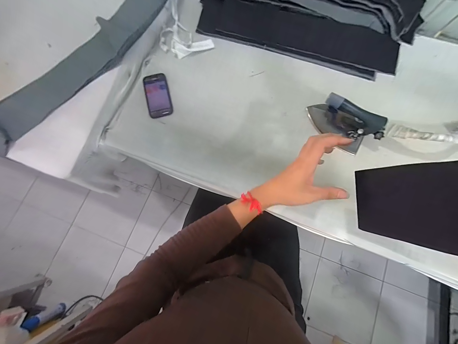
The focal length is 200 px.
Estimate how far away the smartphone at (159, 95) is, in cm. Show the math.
Edge pixels: (153, 74), (162, 117)
Real size across the line of sight ≈ 14.0 cm
Size in pixels = √((162 − 153)² + (117 − 74)²) = 44 px
Distance from the camera = focal length × real size / size in pixels = 200 × 14.0 / 44 = 63.6 cm
